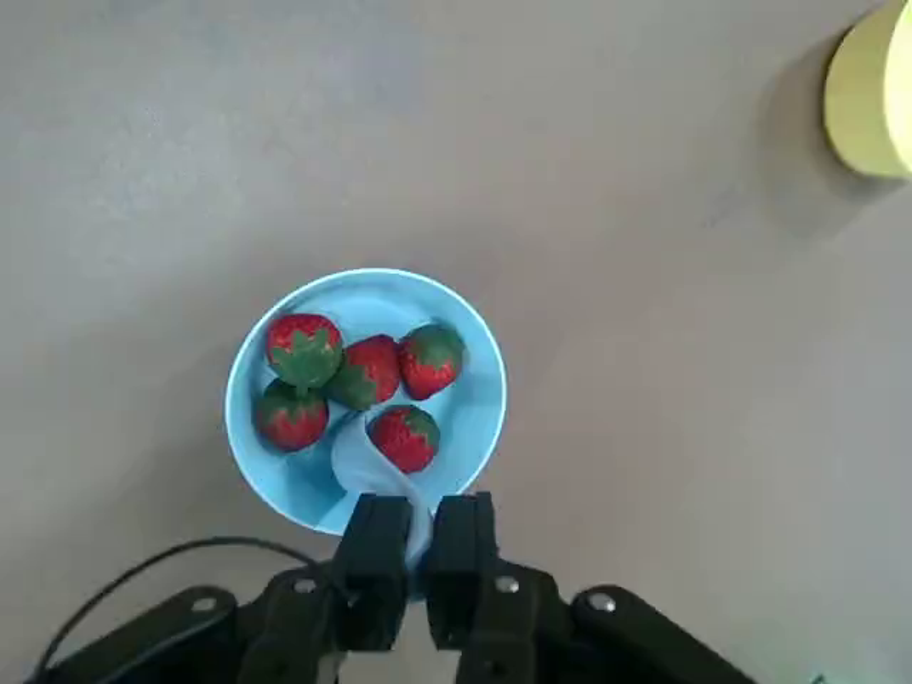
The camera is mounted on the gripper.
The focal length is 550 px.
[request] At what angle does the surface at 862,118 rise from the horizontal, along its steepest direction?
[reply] 75°
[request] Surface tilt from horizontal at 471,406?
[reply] 72°
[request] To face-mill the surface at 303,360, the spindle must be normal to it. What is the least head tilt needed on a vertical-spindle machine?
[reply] 5°
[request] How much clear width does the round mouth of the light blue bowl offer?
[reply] 0.113 metres
